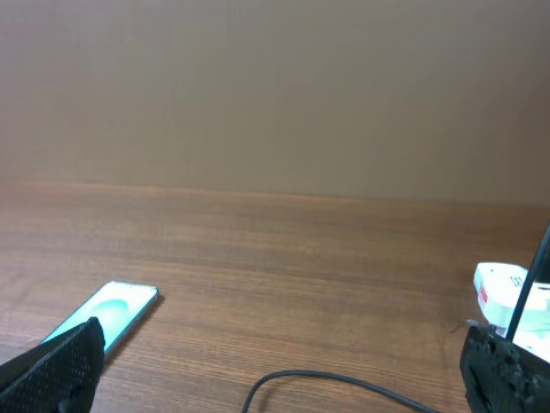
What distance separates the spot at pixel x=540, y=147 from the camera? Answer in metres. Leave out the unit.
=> 0.541
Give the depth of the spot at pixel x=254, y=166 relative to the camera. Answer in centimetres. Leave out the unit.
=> 65.2
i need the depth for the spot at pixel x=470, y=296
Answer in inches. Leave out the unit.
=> 15.4
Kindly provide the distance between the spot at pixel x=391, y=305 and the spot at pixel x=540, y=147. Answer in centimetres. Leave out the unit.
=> 37.1
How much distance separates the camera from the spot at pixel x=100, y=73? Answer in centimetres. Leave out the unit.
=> 63.7
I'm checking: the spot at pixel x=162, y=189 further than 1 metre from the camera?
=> no
